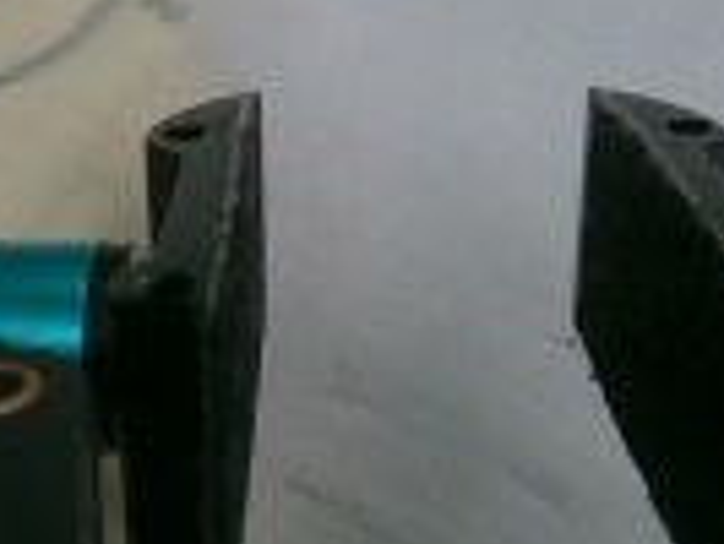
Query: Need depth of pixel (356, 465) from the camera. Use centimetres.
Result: 13.4
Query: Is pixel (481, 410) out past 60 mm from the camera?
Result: Yes
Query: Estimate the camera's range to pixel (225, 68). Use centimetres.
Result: 15.7
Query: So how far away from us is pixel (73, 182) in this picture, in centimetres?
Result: 12.9
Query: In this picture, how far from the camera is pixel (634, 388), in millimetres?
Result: 96
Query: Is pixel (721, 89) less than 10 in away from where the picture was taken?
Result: Yes
